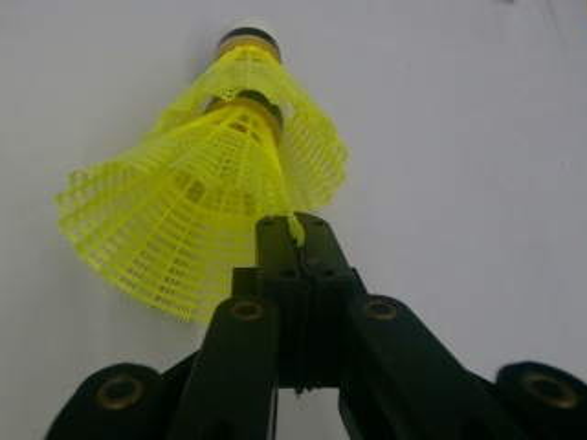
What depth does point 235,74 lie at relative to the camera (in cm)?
10.6

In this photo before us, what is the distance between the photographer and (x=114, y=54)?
150 millimetres

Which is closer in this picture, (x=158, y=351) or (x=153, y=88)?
(x=158, y=351)

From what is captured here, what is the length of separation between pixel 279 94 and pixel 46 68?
9.4 centimetres

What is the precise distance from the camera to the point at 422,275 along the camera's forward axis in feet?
0.623

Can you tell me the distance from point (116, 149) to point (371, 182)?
0.113 metres

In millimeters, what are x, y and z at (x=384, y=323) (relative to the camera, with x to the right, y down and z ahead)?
(16, 18, 70)

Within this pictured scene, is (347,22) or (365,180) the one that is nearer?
(365,180)

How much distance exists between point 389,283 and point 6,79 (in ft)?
0.556

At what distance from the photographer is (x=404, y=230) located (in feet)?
0.631

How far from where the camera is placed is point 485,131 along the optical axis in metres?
0.238

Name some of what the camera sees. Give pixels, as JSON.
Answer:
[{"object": "nested yellow shuttlecocks", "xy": [208, 184]}]

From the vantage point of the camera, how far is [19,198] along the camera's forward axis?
0.123 m

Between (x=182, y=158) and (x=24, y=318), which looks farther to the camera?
(x=24, y=318)

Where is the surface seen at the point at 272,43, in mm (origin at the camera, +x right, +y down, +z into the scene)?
(-8, -64, 143)

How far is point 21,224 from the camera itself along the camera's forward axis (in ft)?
0.397

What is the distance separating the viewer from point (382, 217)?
7.41 inches
